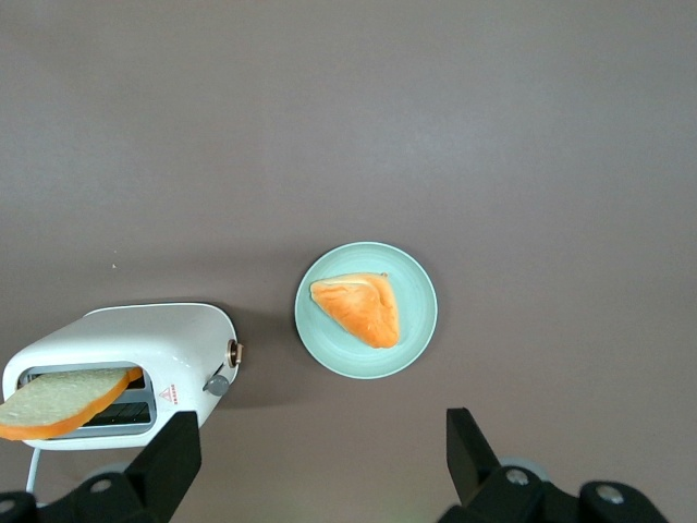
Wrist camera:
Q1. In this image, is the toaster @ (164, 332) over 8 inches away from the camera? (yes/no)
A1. yes

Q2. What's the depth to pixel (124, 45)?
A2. about 55.3 centimeters

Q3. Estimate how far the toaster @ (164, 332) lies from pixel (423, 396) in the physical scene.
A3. about 38.0 centimeters

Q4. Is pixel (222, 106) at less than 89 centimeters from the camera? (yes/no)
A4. yes

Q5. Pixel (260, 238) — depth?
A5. about 59.7 centimeters

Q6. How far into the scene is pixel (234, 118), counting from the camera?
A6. about 56.9 centimeters

